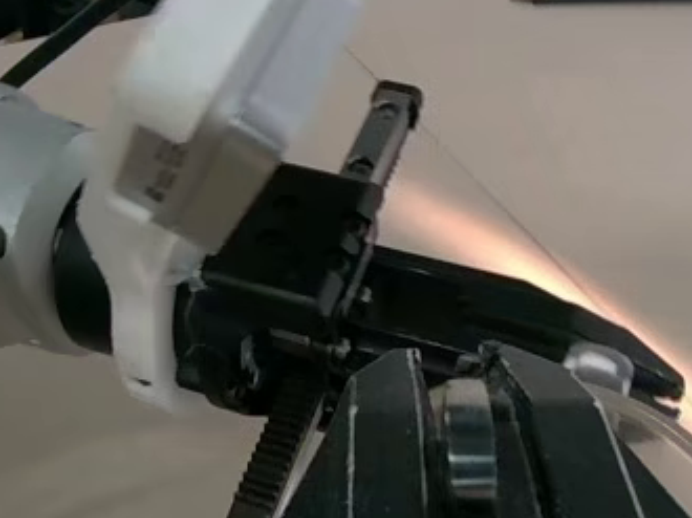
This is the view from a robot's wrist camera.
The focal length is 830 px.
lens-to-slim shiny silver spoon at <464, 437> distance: 7.0 centimeters
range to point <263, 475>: 16.3 centimeters
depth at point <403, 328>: 17.2 centimeters
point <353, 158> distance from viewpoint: 19.2 centimeters
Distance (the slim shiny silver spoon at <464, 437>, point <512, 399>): 0.9 centimeters
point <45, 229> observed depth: 17.9 centimeters
